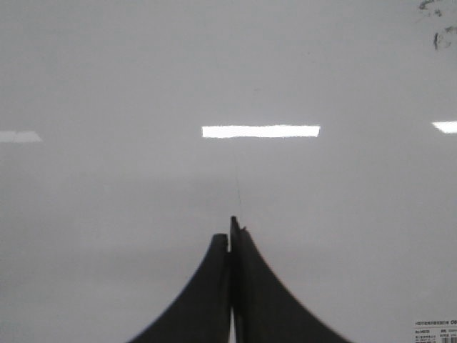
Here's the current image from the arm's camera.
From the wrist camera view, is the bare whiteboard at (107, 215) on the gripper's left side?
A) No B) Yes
B

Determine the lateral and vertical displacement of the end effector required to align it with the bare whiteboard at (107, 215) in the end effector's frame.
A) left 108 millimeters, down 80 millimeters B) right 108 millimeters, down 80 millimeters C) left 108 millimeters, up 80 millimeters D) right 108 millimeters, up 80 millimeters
A

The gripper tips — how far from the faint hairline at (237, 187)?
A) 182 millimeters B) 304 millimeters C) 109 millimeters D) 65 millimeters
A

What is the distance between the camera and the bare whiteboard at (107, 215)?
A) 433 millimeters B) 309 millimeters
B

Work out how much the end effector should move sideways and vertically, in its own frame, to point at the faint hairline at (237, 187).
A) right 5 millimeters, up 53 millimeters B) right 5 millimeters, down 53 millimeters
B

